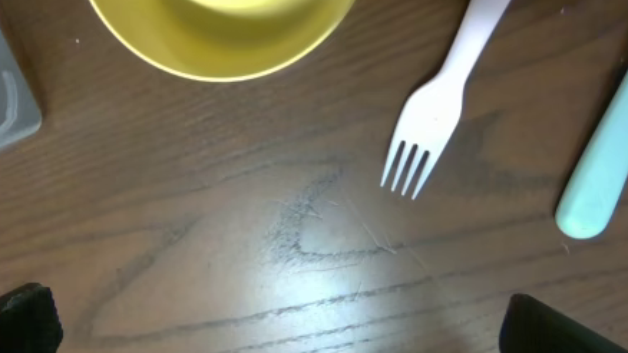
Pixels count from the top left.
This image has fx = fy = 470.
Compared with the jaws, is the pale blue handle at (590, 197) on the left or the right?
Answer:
Right.
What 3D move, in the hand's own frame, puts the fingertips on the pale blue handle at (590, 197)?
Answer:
Right 145 millimeters / down 34 millimeters / forward 115 millimeters.
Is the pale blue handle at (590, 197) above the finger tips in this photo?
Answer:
Yes.
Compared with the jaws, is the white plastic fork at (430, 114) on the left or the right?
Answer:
Right.
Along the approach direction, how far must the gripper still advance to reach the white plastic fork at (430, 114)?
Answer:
134 millimeters.
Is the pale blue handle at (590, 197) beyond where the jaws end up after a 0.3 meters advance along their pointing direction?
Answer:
No.
